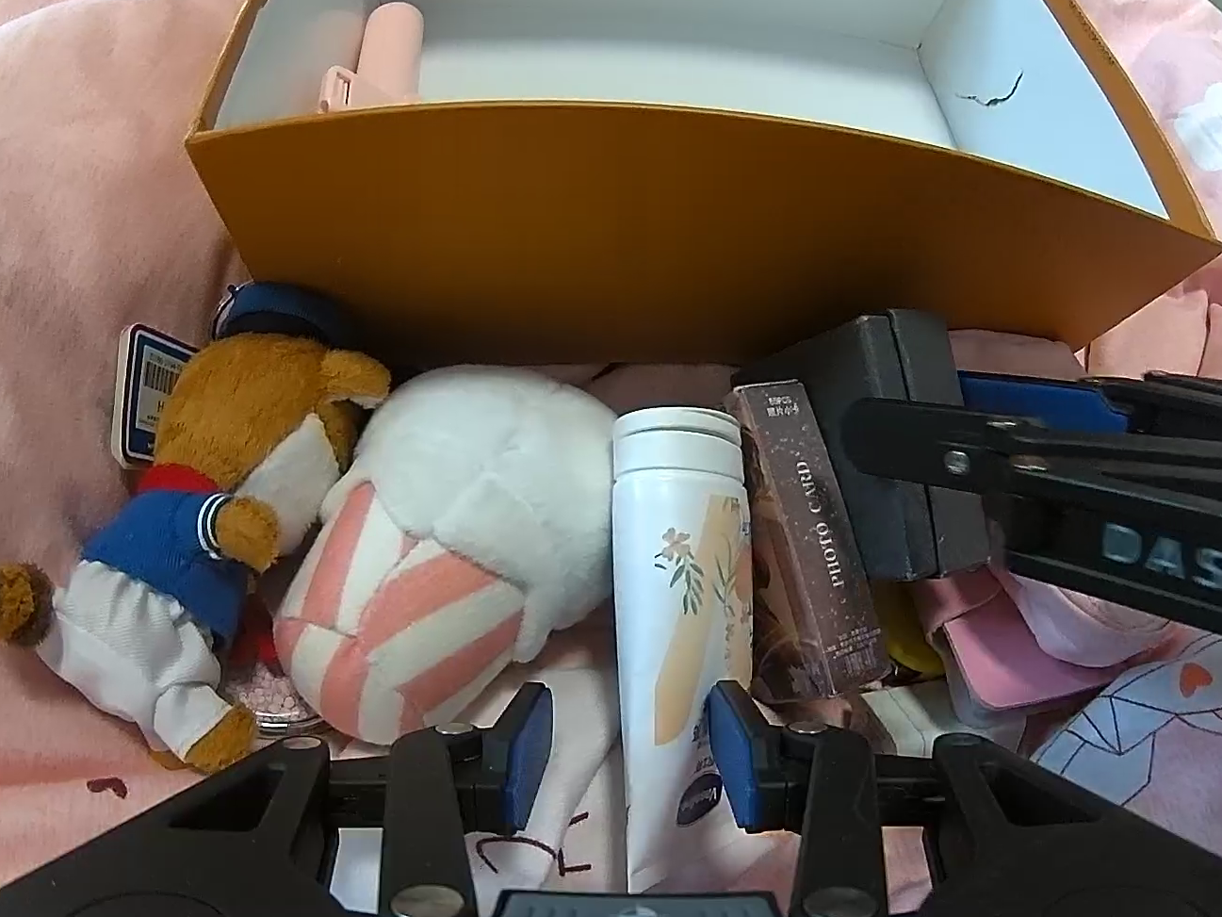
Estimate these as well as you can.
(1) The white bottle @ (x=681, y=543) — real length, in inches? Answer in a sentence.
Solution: Tip to tip, the white bottle @ (x=681, y=543) measures about 4.2 in.
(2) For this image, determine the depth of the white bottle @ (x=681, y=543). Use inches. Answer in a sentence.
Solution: Along the camera's viewing axis, the white bottle @ (x=681, y=543) is 6.3 in out.
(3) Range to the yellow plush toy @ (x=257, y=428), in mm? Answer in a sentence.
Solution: The camera sees the yellow plush toy @ (x=257, y=428) at a depth of 147 mm.
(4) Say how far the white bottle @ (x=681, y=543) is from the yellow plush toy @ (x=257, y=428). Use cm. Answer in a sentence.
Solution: The yellow plush toy @ (x=257, y=428) lies at a distance from the white bottle @ (x=681, y=543) of about 10.3 cm.
